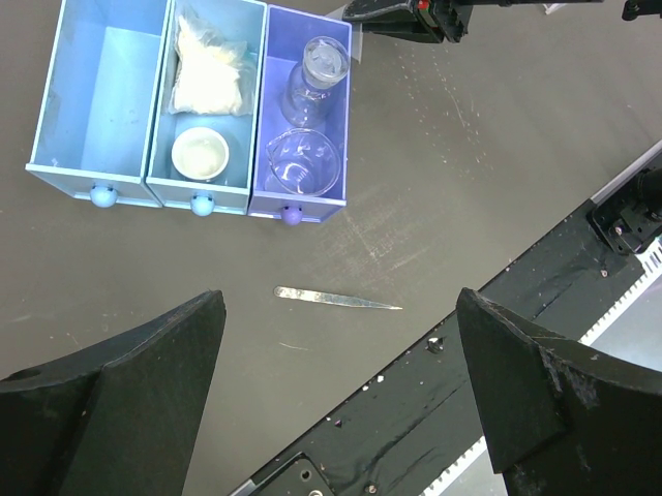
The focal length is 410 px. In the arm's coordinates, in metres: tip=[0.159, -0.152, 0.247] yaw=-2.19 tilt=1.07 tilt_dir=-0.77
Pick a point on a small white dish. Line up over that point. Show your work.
Small white dish: at (201, 152)
Spot straight below the gripper: (277, 312)
Error right in the picture ≈ -0.072 m
Error up in the picture ≈ 0.133 m
Picture right, in the arm's axes = (cos(yaw), sin(yaw)) = (cos(-2.19), sin(-2.19)) = (-0.580, -0.814)
Picture up, in the arm's axes = (-sin(yaw), cos(yaw)) = (0.814, -0.580)
Move = error right · picture right + error up · picture up = -0.072 · (-0.580, -0.814) + 0.133 · (0.814, -0.580) = (0.150, -0.019) m
Goal = tip + move = (0.159, -0.152) + (0.150, -0.019) = (0.309, -0.171) m
Distance to move = √(0.150² + (-0.019)²) = 0.151 m
Lined up before the move (within 0.02 m)? 0.151 ≥ 0.02, so no
